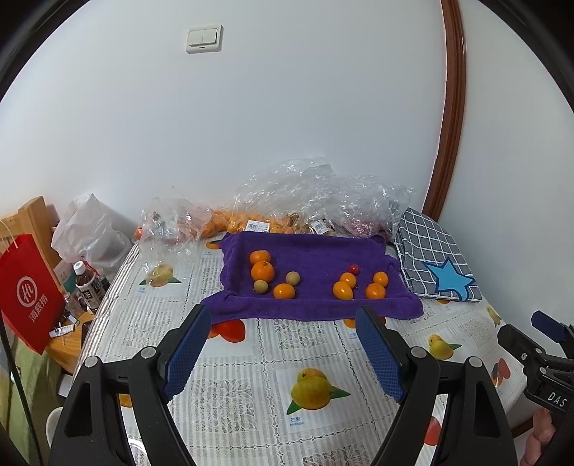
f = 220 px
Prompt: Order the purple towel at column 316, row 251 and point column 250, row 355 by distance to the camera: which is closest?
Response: Between point column 250, row 355 and the purple towel at column 316, row 251, the nearer to the camera turns out to be point column 250, row 355.

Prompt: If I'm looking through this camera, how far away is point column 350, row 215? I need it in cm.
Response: Point column 350, row 215 sits 56.9 cm from the camera.

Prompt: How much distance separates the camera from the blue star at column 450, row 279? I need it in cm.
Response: Measured from the camera, the blue star at column 450, row 279 is 42.4 cm away.

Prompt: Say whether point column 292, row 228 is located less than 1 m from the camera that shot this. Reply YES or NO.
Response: YES

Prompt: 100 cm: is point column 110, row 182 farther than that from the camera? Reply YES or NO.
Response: NO

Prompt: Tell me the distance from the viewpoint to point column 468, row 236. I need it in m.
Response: Point column 468, row 236 has a depth from the camera of 0.550 m.

